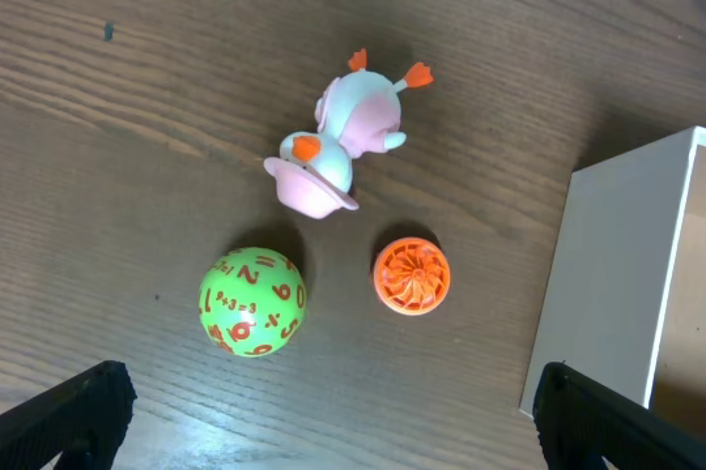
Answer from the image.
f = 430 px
Prompt: To widen the gap between the pink duck toy and the green numbered ball by nudging only the green numbered ball, which side of the green numbered ball do you touch, right or left, in the camera's view?
Response: Right.

Prompt: If the box drawn around the pink duck toy is expanded until it covers the green numbered ball too, which vertical edge of the box stays where it was, the left or right one?
Response: Right.

